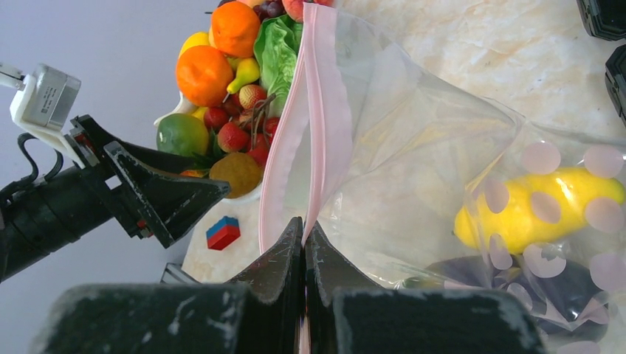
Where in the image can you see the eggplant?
[509, 284]

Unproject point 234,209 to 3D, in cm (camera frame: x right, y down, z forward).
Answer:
(-16.1, 6.1, 65.3)

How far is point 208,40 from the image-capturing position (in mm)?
509

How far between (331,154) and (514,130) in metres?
0.306

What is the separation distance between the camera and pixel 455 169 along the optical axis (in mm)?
384

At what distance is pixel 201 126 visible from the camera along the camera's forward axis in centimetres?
43.7

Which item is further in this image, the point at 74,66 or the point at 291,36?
the point at 74,66

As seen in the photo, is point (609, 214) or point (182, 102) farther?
point (182, 102)

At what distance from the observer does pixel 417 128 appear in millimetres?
415

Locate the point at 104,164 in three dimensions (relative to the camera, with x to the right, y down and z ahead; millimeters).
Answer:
(-171, -12, 260)

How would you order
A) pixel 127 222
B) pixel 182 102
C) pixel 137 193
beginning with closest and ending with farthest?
pixel 137 193
pixel 127 222
pixel 182 102

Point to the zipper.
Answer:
(319,110)

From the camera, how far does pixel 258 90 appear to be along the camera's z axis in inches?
17.15

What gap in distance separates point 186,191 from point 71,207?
89 millimetres

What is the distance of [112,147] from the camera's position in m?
0.238

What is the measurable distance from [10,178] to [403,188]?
0.651 meters

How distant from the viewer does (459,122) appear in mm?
395

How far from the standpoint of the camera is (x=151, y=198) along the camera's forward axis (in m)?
0.270

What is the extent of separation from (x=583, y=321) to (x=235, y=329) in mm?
330
